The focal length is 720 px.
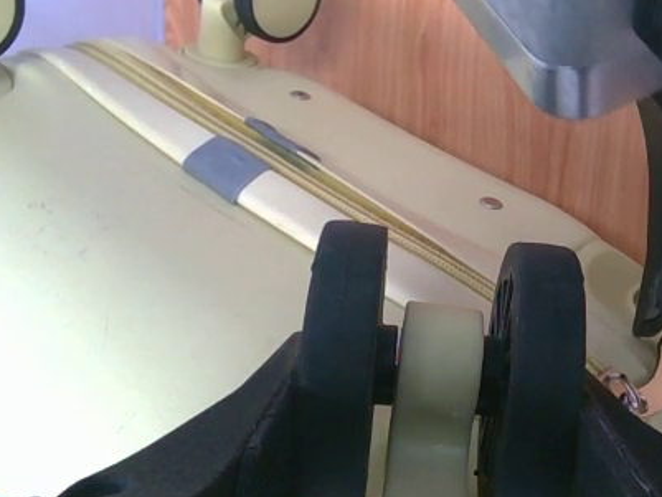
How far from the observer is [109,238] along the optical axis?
0.809 ft

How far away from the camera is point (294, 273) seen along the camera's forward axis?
0.747 ft

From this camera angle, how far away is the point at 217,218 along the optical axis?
251 mm

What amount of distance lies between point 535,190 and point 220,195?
7.75 inches

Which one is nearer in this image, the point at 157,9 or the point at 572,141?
the point at 572,141

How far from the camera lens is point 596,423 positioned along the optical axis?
99 millimetres

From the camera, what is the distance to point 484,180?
0.991 feet

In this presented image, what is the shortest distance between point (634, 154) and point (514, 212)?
0.353 feet

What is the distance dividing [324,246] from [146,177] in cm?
15.7

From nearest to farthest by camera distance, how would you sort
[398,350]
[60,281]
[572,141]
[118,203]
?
[398,350]
[60,281]
[118,203]
[572,141]

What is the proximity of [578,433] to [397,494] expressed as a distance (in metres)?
0.035

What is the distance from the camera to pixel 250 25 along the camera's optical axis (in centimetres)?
38.9

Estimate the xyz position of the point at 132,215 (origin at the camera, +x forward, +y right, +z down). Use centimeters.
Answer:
(25.4, -6.5, -1.1)

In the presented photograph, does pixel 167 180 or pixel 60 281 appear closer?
pixel 60 281

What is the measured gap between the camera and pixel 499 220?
27.3 centimetres

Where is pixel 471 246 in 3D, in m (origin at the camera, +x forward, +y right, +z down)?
(0.250, 0.050, -0.001)

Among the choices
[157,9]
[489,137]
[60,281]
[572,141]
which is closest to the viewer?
[60,281]

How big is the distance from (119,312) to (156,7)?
16.36 inches

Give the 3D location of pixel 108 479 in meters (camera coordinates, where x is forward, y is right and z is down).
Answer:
(0.084, -0.024, 0.026)

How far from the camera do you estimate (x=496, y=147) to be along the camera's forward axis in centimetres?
40.0

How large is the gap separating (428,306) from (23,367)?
14.3cm

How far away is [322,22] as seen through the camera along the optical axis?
47.4 cm

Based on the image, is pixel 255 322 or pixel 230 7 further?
pixel 230 7
